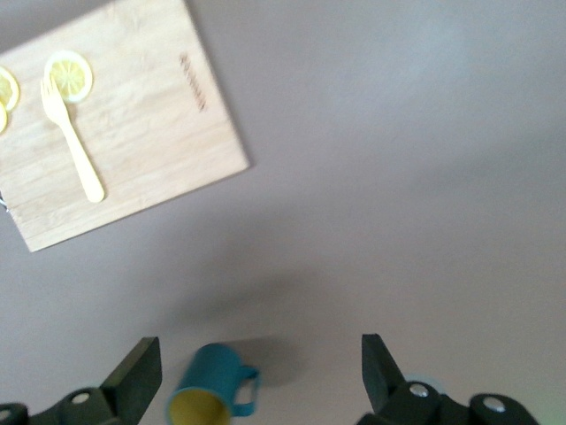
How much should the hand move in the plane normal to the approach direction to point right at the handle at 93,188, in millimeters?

left: 231 millimeters, then up: 61 millimeters

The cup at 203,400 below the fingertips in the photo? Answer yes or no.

yes

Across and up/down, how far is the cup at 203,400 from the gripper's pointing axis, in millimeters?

left: 97 millimeters, then down: 226 millimeters

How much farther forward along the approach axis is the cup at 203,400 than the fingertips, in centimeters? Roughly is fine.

about 27 centimeters

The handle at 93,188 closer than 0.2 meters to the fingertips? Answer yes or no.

no

